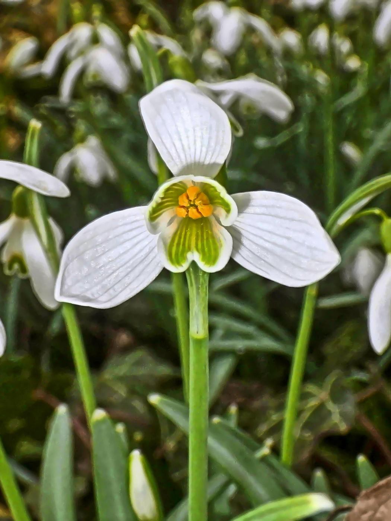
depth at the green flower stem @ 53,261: 116 mm
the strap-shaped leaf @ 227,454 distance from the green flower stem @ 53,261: 41 mm
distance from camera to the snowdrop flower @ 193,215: 97 mm
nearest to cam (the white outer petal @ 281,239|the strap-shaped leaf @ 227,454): the white outer petal
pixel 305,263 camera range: 96 mm
